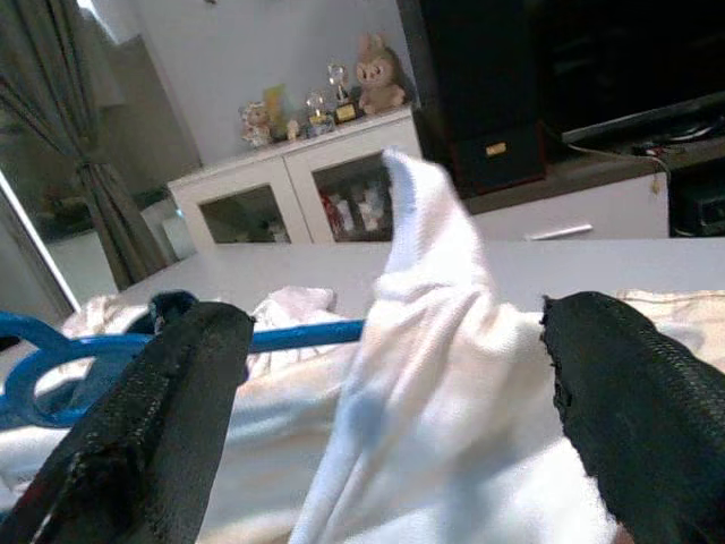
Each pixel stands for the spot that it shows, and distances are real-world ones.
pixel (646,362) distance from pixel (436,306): 82 mm
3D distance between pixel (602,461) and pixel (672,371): 21 mm
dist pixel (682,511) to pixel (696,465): 8 mm
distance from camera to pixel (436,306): 151 mm
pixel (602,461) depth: 78 mm
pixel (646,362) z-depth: 72 mm
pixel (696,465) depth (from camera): 61 mm
